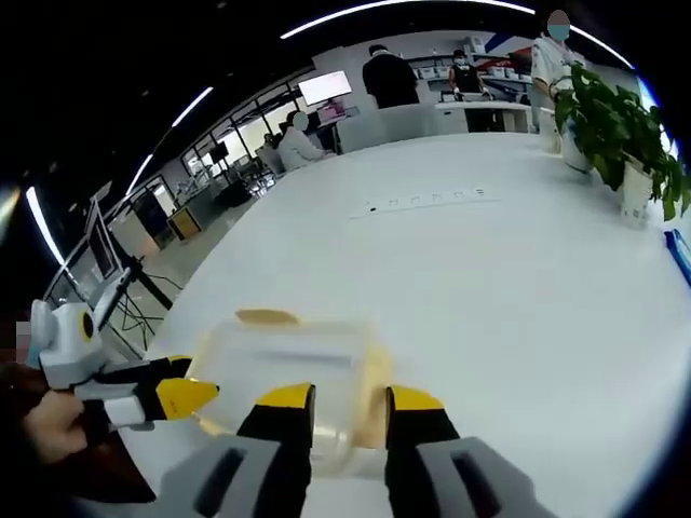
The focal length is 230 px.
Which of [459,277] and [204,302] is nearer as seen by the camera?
[459,277]

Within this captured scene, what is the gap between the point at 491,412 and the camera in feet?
0.404

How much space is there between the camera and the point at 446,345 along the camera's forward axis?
0.597 ft

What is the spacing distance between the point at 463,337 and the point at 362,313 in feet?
0.363

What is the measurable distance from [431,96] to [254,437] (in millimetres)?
2899

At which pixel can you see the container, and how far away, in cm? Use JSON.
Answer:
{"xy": [285, 367], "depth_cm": 22.3}

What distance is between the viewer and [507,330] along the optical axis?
16.5 centimetres

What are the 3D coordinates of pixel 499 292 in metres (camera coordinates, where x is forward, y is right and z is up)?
(0.196, 0.158, -0.020)

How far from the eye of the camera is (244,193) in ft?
12.045

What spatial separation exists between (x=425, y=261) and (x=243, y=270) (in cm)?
33.9

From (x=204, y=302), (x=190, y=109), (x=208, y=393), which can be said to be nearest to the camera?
(x=208, y=393)

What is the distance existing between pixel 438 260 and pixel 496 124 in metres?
3.524

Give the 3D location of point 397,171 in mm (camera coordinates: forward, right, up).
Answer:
(533, 131, 266)

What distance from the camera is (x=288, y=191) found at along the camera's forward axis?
0.729 metres

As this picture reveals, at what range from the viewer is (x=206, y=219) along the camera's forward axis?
136.33 inches

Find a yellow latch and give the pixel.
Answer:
(371,393)

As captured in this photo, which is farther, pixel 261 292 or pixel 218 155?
pixel 218 155

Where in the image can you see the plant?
[610,128]

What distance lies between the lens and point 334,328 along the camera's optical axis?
241 millimetres

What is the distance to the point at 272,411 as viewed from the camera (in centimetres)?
7.6
